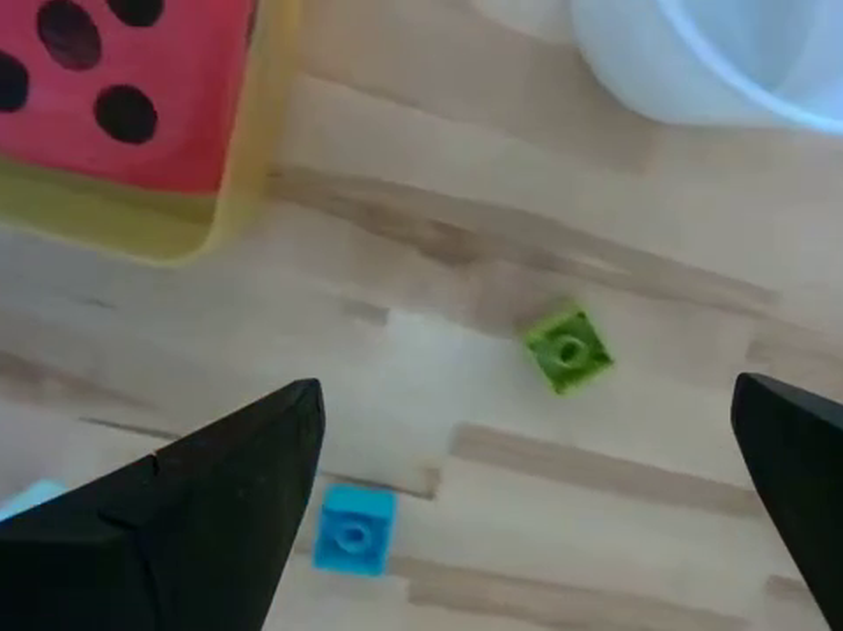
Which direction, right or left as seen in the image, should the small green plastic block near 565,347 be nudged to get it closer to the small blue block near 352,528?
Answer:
left
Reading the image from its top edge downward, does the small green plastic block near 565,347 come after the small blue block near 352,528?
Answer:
no
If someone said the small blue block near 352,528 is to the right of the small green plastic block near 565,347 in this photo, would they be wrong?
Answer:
yes
